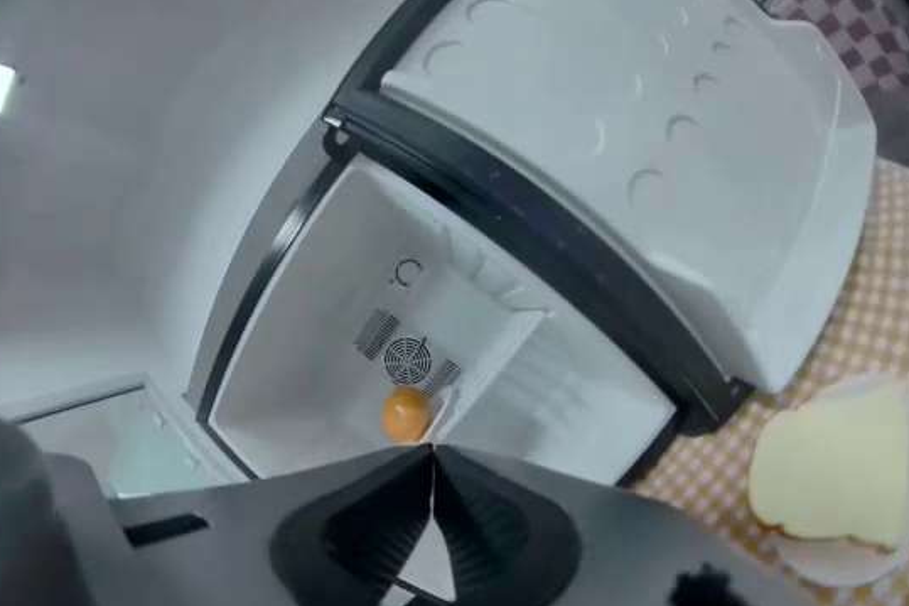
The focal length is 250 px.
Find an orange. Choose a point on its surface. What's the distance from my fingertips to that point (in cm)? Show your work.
Where the fingertips would meet: pixel (420, 435), depth ≈ 10.7 cm
Orange: pixel (405, 412), depth ≈ 30.4 cm
Ahead = object depth - fingertip depth = 30.4 - 10.7 = 19.7 cm
Right of the fingertips ≈ -3.1 cm
Down from the fingertips ≈ 6.8 cm
Straight-line distance = √(ahead² + right² + down²) = √(19.7² + (-3.1)² + 6.8²) = 21.1 cm
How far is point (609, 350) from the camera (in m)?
0.192
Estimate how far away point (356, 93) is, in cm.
15.5
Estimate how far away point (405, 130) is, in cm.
15.6
